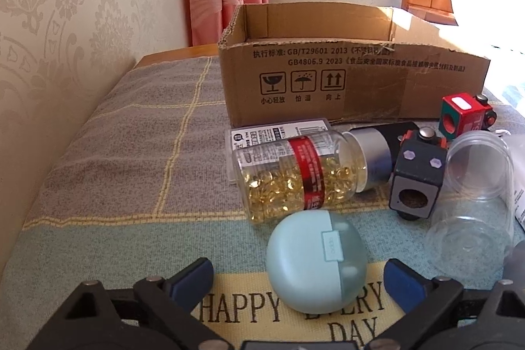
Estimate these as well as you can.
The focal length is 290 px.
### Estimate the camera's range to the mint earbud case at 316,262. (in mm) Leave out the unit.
135

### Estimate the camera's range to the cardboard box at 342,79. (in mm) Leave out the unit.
222

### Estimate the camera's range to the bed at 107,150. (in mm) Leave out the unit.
221

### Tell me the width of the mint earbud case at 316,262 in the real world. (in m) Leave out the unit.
0.050

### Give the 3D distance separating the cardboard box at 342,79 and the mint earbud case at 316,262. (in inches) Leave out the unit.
6.1

